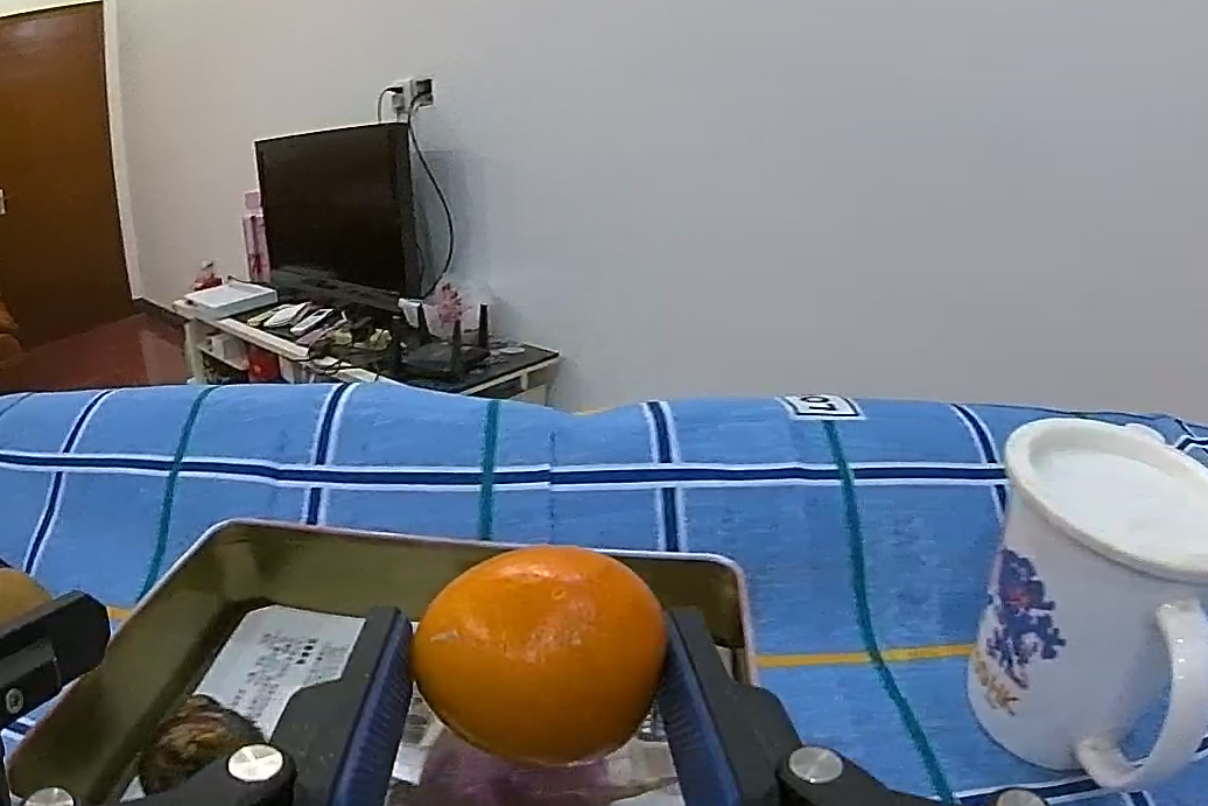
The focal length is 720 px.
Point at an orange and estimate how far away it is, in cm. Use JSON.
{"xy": [535, 651], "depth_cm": 9.8}
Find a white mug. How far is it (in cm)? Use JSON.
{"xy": [1118, 546], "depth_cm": 14.6}
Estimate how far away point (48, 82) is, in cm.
321.6
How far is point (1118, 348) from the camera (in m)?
0.813
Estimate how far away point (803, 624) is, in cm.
26.6
